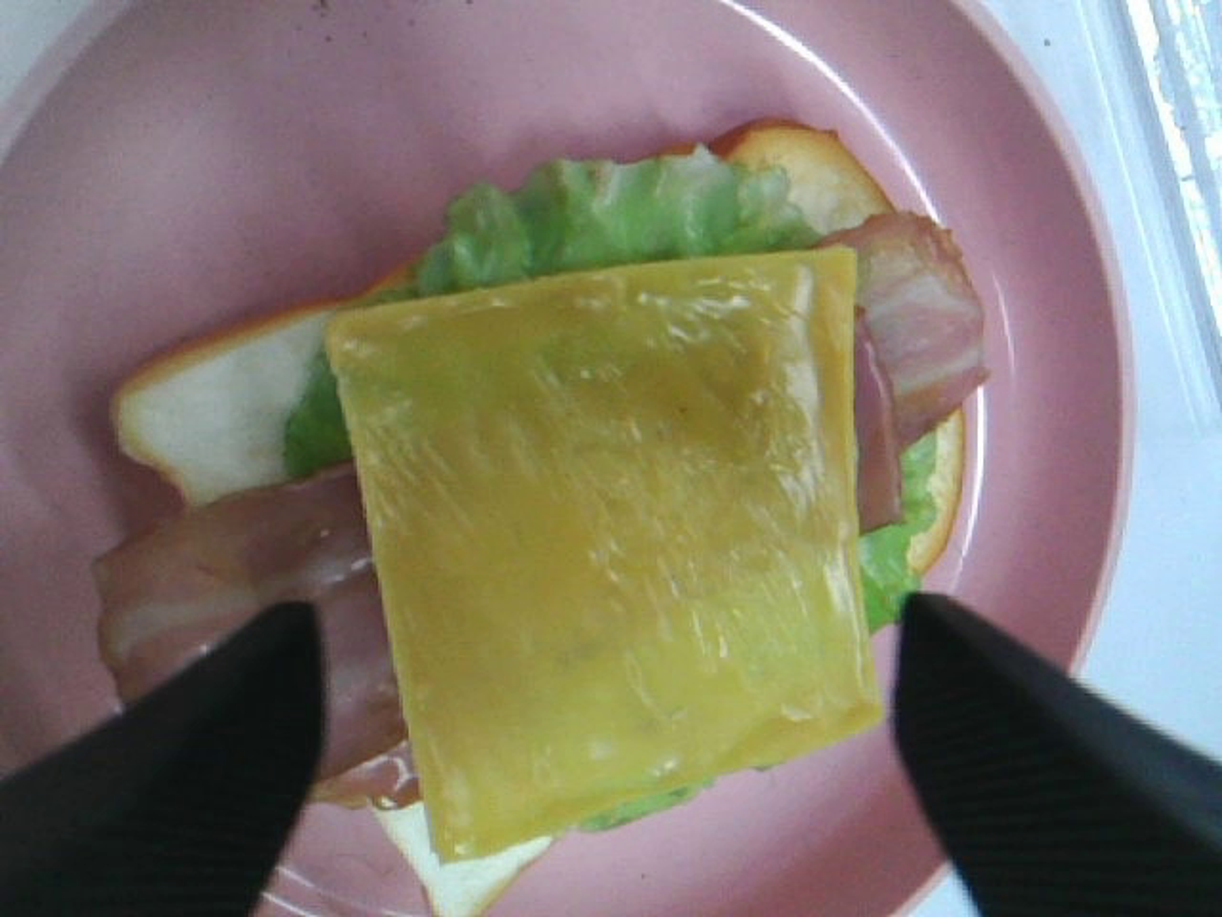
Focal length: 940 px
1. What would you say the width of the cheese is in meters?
0.071 meters
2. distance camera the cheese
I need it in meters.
0.133 meters
